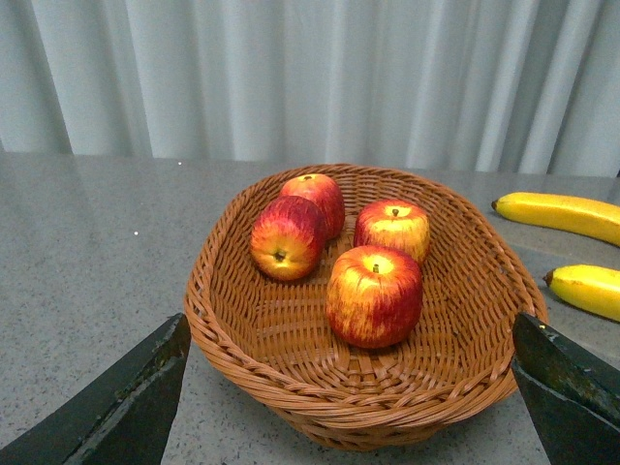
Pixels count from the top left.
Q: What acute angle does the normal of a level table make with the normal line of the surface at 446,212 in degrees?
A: 58
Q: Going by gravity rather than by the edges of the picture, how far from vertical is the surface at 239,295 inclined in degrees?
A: 29
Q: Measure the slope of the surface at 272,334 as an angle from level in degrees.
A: 1
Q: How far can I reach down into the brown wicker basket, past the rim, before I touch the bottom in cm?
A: 6
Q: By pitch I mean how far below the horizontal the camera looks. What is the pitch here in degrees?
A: 29
